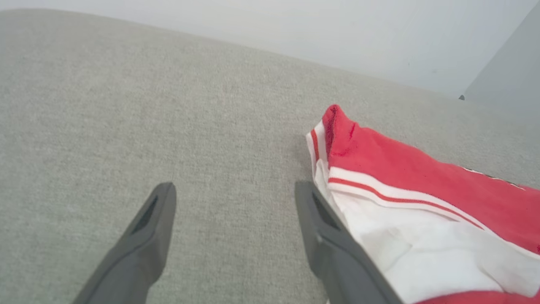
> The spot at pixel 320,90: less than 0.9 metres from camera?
Yes.
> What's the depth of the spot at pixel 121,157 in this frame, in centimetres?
It's about 21.6 centimetres away.
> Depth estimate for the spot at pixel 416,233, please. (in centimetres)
19.1 centimetres from the camera.
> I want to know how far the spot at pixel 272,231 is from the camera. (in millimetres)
Its depth is about 207 millimetres.
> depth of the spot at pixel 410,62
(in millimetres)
It's 679 millimetres away.
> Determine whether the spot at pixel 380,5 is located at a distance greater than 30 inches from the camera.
No.
